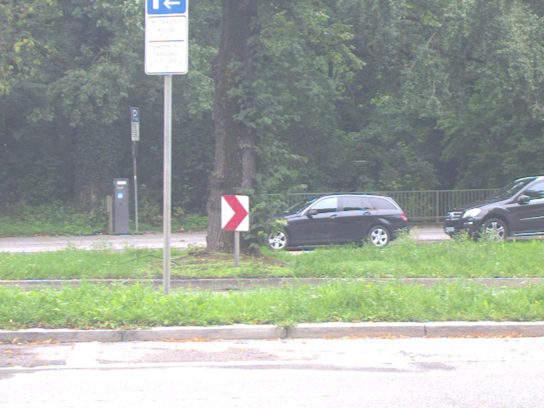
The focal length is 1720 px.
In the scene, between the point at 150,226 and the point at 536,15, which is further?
the point at 536,15

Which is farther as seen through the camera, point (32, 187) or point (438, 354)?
point (32, 187)

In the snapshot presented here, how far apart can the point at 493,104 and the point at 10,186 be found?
743 inches

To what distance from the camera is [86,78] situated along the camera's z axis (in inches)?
1912

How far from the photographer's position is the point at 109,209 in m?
52.1

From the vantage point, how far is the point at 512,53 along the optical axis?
50.5 m

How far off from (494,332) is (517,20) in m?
35.5

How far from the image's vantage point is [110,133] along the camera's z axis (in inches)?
2048

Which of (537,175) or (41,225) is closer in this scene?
(41,225)

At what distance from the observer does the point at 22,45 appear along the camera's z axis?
48.1 metres

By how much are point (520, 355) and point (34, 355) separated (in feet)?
13.4

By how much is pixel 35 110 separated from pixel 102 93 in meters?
5.22

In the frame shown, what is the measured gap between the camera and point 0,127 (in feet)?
172

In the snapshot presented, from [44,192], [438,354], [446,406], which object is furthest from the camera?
[44,192]

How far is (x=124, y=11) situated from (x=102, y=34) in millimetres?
8060

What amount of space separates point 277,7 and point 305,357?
1188 centimetres

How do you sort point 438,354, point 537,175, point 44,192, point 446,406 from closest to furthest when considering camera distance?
point 446,406, point 438,354, point 44,192, point 537,175

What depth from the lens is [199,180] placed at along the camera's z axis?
181 feet

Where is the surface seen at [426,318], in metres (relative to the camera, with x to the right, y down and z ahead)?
(1.36, 1.01, 15.24)

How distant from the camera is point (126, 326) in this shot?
14.9 m

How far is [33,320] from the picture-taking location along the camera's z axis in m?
14.9

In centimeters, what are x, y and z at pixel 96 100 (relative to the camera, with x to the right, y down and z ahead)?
(-486, -285, 4761)

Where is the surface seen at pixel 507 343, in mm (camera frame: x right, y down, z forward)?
(2023, 1185, 14829)
